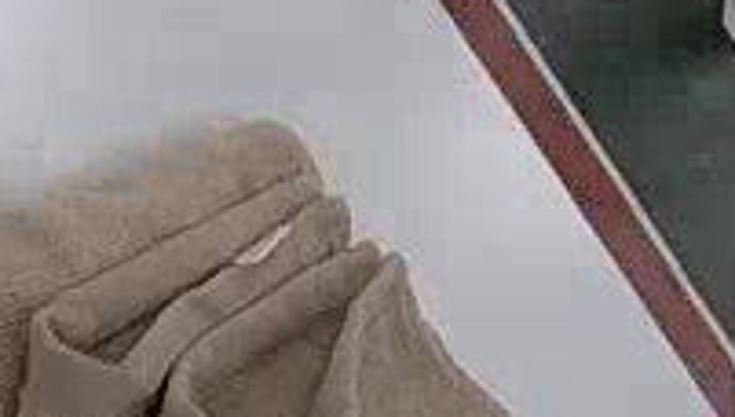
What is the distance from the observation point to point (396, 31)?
0.477 meters

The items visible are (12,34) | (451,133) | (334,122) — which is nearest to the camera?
(12,34)

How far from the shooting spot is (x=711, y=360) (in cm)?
318.9

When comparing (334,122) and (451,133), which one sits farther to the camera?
(451,133)

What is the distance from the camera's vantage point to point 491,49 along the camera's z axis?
9.299 feet

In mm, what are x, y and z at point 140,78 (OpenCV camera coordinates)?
(-89, -51, 304)

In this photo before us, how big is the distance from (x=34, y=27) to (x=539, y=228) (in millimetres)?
338

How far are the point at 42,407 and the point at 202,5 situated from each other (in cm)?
21.2

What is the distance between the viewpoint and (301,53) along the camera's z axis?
1.301 ft

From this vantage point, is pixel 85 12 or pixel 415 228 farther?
pixel 415 228

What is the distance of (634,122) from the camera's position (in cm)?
365.6

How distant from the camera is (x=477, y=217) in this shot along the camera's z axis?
46.1cm

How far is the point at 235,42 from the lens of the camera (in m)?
0.359

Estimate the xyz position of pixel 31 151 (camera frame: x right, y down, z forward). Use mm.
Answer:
(-112, -19, 251)

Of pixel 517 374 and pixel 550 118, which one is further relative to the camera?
pixel 550 118

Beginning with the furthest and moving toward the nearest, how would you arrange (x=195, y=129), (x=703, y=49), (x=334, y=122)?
(x=703, y=49)
(x=334, y=122)
(x=195, y=129)

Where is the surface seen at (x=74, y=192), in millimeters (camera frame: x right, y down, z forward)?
(-98, -6, 255)

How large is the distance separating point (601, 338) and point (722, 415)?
9.323 feet

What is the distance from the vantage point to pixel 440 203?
1.437ft

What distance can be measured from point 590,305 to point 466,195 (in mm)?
124

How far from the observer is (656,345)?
1.872 feet

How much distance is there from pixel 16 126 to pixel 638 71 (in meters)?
4.043

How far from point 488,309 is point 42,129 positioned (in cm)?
25.8
